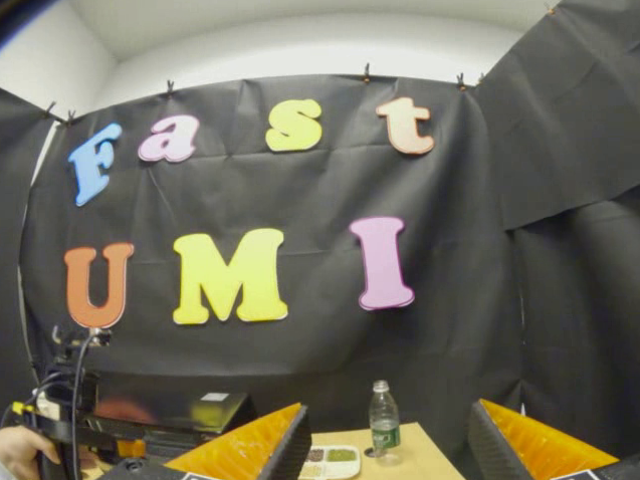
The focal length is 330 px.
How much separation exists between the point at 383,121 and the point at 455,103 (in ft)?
1.077

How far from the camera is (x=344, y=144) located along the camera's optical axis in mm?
1079

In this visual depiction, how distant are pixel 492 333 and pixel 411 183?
0.616 meters

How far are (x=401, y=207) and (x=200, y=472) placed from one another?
3.232 feet

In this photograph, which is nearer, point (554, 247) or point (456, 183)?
point (554, 247)

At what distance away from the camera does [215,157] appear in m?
1.068

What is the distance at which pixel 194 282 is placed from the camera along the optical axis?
37.39 inches

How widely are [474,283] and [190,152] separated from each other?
43.33 inches

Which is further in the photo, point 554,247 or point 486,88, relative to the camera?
point 486,88

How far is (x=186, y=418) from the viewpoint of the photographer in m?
0.464

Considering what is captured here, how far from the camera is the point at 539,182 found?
29.98 inches

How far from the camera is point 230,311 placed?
0.927 m

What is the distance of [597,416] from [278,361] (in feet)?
2.942

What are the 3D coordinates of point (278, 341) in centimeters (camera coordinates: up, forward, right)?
(-33.1, 89.6, -12.9)

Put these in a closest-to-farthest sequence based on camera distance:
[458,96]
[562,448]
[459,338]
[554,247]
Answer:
[562,448] < [554,247] < [459,338] < [458,96]

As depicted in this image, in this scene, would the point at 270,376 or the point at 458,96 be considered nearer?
the point at 270,376

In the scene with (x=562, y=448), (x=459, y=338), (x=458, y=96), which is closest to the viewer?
(x=562, y=448)

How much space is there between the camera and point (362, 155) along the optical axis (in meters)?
1.057

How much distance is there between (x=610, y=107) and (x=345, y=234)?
0.847 m

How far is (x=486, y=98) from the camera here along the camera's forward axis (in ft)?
3.390

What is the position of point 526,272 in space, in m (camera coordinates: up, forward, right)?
(-0.099, 0.839, 0.632)

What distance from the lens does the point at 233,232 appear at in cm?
99.7

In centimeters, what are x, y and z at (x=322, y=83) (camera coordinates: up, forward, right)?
(70.8, 115.5, -2.4)
